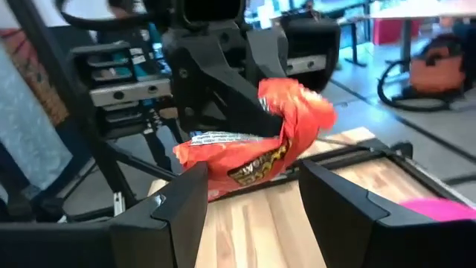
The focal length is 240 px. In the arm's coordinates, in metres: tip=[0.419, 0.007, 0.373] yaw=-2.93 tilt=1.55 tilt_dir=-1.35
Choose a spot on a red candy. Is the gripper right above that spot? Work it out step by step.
Red candy: at (256, 152)
Where the gripper would land: below the picture
Error right in the picture ≈ 0.000 m
Error up in the picture ≈ 0.000 m
Picture right, in the arm's axes = (cos(yaw), sin(yaw)) = (cos(-2.93), sin(-2.93)) = (-0.978, -0.210)
Picture up, in the arm's axes = (-sin(yaw), cos(yaw)) = (0.210, -0.978)
Move = error right × picture right + error up × picture up = 0.000 × (-0.978, -0.210) + 0.000 × (0.210, -0.978) = (0.000, 0.000) m
Goal = tip + move = (0.419, 0.007) + (0.000, 0.000) = (0.419, 0.007) m
Distance to move = √(0.000² + 0.000²) = 0.000 m
Lined up (within 0.02 m)? 0.000 < 0.02, so yes
